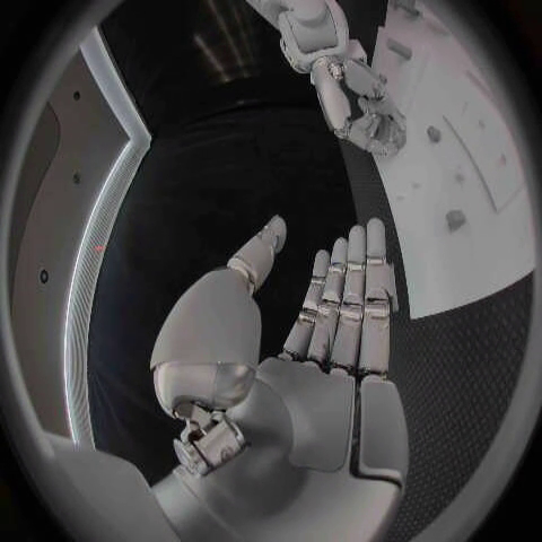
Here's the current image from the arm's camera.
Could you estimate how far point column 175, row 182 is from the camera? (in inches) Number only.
40.5
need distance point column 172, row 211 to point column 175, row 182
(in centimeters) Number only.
28.6
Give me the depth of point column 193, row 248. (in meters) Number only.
0.795
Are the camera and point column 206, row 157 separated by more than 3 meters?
no
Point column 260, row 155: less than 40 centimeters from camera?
no
